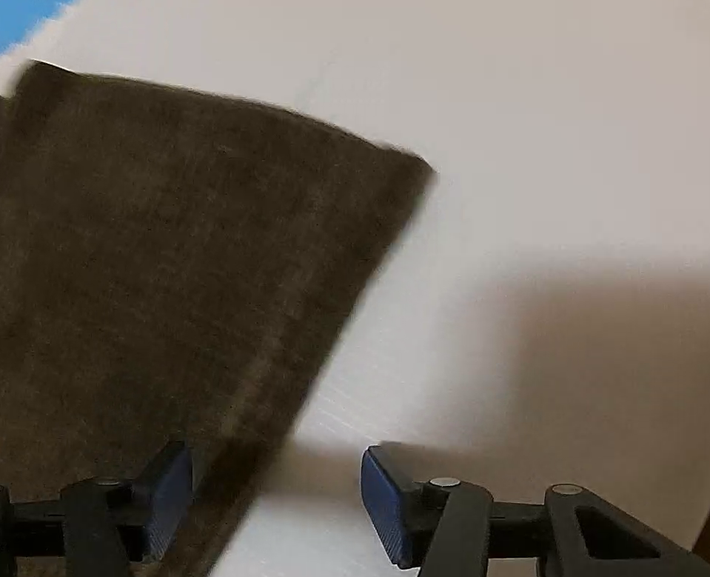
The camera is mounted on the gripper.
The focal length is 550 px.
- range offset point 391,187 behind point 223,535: 0.031 metres.
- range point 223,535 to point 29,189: 0.175 metres.
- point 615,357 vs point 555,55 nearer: Point 615,357.
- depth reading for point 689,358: 0.157 metres.
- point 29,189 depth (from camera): 0.218 metres.
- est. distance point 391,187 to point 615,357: 0.094 metres.
